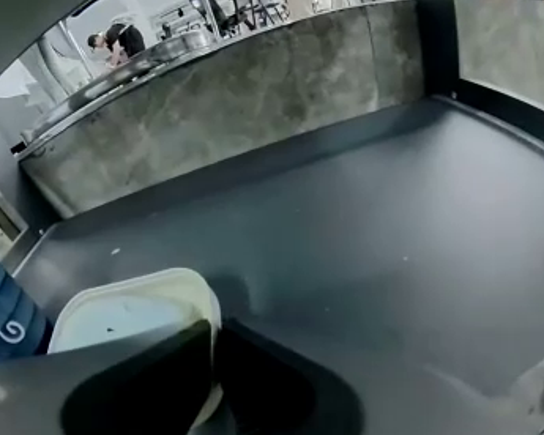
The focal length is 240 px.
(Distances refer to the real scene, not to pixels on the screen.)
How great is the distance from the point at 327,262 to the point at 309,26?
25.7 centimetres

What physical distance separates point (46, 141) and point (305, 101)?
0.39 meters

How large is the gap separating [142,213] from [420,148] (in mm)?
307

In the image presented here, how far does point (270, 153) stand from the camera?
0.28 metres

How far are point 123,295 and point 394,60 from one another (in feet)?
1.25

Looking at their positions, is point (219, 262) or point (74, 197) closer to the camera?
point (219, 262)

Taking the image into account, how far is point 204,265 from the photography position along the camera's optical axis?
0.561ft

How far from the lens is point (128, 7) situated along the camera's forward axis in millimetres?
3297

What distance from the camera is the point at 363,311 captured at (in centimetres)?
12.0

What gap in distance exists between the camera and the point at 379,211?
0.17 m

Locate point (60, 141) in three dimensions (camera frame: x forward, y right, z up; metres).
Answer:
(0.252, -0.308, 0.112)

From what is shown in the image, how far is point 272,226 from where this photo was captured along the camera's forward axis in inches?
7.30

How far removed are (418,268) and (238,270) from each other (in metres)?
0.11

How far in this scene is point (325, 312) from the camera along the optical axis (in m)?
0.13

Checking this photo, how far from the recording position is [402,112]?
0.28m

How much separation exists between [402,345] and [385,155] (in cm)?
16.8

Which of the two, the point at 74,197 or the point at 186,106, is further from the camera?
the point at 74,197

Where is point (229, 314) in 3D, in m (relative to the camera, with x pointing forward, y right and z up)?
(0.140, -0.025, -0.060)

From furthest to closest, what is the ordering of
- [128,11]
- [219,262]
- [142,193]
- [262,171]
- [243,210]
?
1. [128,11]
2. [142,193]
3. [262,171]
4. [243,210]
5. [219,262]

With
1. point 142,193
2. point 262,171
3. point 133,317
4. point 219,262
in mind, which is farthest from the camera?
point 142,193

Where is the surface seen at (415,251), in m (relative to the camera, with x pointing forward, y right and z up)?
(0.137, 0.086, -0.021)

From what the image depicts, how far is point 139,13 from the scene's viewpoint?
3.47 m
